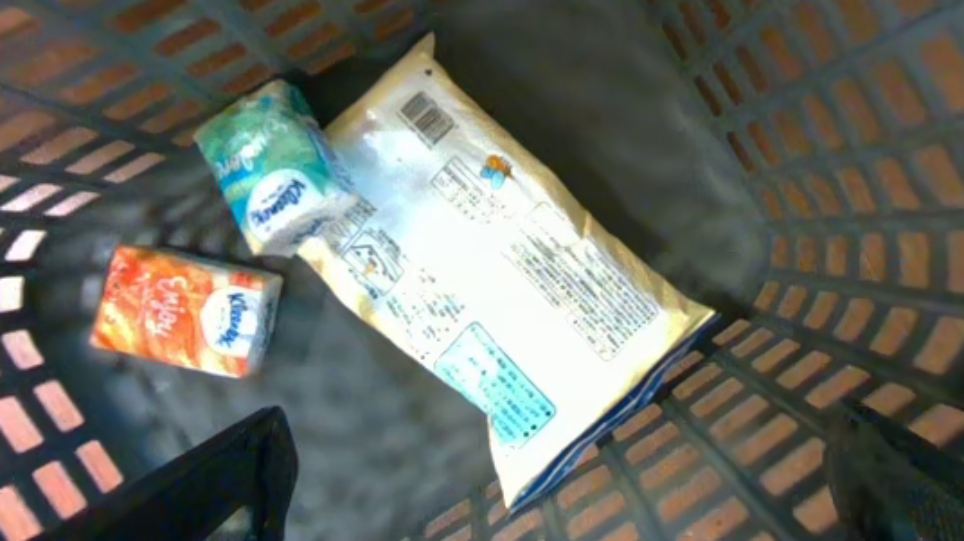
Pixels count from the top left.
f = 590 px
width of the teal pack less than 0.07 m? True or false? True
In the image, should the orange snack packet move up or down to reach the teal pack? Up
in the image, relative to the white bag at (468, 261), is the teal pack left or right? Left
